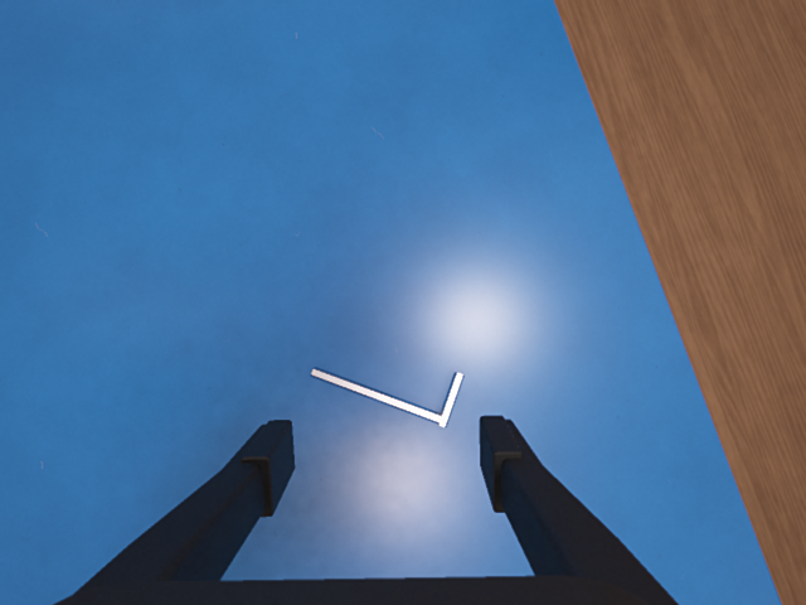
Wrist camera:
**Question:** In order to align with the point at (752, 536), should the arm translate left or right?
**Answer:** Right!

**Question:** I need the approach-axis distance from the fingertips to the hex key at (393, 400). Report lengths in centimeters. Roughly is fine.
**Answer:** 13 centimeters in the pointing direction.

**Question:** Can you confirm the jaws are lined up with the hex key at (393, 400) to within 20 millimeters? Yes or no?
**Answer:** no

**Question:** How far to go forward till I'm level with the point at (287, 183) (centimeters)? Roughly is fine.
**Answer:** About 17 centimeters.

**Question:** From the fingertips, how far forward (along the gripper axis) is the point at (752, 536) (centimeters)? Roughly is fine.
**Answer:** 12 centimeters from the fingertips.

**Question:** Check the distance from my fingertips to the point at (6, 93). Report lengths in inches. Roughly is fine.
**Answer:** Around 13 inches, I'd say.

